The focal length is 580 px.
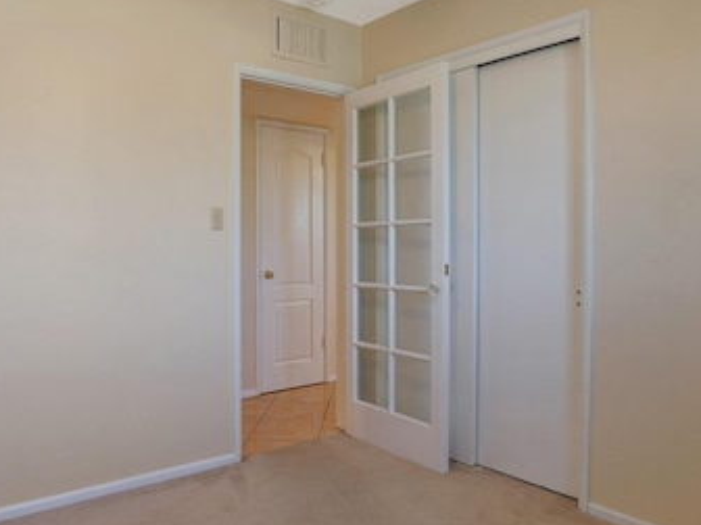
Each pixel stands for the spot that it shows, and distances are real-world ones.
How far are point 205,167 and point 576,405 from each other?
205cm

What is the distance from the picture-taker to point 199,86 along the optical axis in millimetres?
2801

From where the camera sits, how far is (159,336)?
8.87 ft

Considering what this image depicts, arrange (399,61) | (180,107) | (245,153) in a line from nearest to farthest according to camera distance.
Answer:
(180,107) < (399,61) < (245,153)

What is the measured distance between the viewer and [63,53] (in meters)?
2.38

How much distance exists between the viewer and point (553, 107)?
8.85 ft

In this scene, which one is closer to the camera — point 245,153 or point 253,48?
point 253,48

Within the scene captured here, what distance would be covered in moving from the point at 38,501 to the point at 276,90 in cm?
310

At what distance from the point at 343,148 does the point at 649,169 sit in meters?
1.70

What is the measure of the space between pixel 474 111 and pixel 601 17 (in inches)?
27.7

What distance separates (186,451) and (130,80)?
5.88 ft

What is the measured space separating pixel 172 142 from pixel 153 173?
18 cm

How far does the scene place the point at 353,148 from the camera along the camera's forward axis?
3.42 meters

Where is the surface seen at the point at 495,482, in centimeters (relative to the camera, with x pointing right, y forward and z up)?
(68, 284, -105)

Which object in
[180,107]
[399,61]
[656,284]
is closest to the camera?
[656,284]

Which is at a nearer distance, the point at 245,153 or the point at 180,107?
the point at 180,107

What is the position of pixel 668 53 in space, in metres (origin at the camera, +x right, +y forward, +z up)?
(1.19, 2.28, 0.79)

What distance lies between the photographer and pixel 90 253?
2.48 meters

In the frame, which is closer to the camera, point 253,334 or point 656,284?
point 656,284

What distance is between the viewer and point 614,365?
8.02 ft

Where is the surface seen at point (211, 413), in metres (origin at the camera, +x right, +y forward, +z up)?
(-0.71, 2.89, -0.76)

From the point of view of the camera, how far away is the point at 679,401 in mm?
2274

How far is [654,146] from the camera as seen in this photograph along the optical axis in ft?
7.64
